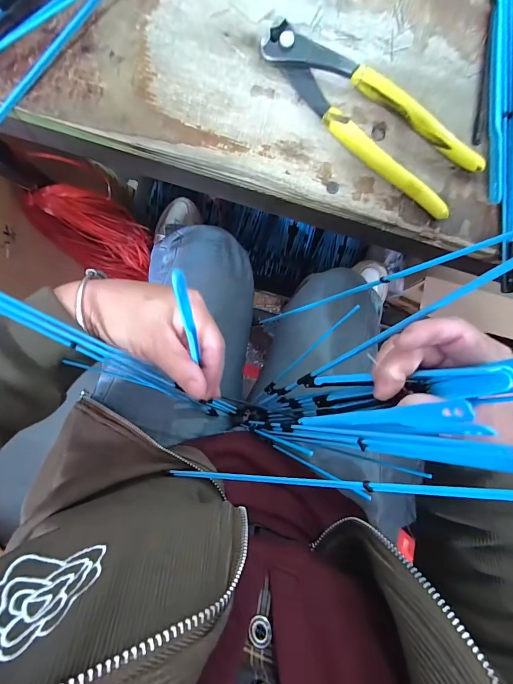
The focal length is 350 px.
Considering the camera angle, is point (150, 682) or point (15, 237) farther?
point (15, 237)

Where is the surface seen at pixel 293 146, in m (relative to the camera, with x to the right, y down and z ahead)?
(0.025, -0.133, 0.236)

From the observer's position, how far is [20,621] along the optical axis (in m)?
0.145

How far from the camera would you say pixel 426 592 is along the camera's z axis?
15.6 centimetres

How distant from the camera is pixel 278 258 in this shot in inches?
36.84

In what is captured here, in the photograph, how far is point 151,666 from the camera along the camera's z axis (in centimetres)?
10.6

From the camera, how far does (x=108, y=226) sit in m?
0.538

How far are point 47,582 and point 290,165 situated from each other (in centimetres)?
27.1

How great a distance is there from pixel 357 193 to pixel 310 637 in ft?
0.842

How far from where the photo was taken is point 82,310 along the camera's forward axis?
0.791ft

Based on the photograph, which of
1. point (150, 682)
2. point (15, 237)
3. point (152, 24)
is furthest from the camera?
point (15, 237)

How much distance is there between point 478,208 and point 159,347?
24.3 cm

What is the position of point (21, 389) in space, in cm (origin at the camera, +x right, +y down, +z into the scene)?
(-15.6, 3.2, 23.2)

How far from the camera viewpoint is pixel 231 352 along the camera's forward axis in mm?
389

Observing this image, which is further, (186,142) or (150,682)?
(186,142)

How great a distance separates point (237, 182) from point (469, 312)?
2.161 ft

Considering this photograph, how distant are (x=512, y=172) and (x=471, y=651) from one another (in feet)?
0.891

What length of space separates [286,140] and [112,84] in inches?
4.71

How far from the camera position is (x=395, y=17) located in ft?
0.784

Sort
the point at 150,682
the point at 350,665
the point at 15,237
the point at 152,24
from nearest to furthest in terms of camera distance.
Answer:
the point at 150,682 < the point at 350,665 < the point at 152,24 < the point at 15,237

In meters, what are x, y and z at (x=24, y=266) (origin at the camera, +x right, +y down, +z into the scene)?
(-0.314, -0.102, 0.472)

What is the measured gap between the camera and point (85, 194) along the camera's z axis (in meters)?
0.478

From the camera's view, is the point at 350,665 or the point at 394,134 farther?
the point at 394,134
